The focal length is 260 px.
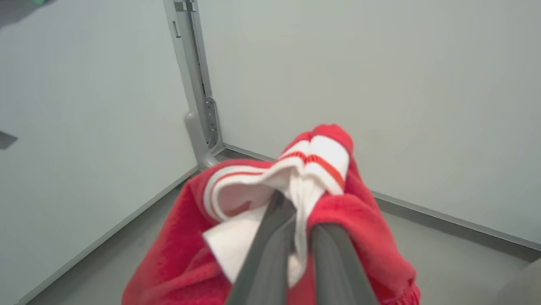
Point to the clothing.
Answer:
[175, 267]

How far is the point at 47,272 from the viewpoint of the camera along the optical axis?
521 mm

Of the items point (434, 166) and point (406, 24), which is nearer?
point (406, 24)

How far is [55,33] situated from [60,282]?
1.750 ft

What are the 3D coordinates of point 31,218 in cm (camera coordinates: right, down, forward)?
(-41.9, 11.5, 47.4)

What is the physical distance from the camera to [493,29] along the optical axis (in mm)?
394

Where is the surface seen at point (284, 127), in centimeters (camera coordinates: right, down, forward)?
(4.0, -6.9, 73.4)

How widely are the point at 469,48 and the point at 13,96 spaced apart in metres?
0.74

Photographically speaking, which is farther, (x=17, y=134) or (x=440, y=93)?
(x=440, y=93)

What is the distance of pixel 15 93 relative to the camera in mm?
409

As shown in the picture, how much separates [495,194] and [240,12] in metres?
0.71

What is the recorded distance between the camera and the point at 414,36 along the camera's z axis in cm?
46.0

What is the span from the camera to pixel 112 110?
0.55m

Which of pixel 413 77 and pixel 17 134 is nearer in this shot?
pixel 17 134

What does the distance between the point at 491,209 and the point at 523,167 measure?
123 millimetres

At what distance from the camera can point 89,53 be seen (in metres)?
0.48

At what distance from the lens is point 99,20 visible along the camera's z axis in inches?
18.69

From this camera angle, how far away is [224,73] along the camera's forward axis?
29.38 inches
